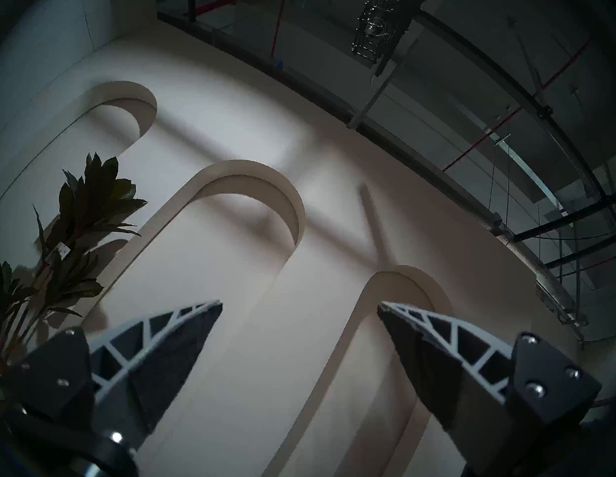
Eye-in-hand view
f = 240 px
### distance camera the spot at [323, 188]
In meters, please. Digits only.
1.695

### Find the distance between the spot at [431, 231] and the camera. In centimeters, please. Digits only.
183.6

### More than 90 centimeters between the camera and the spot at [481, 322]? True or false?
true

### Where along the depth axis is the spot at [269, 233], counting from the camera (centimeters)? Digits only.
167.7

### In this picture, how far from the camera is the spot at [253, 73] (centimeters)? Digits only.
192.3

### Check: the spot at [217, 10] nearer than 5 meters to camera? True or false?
true

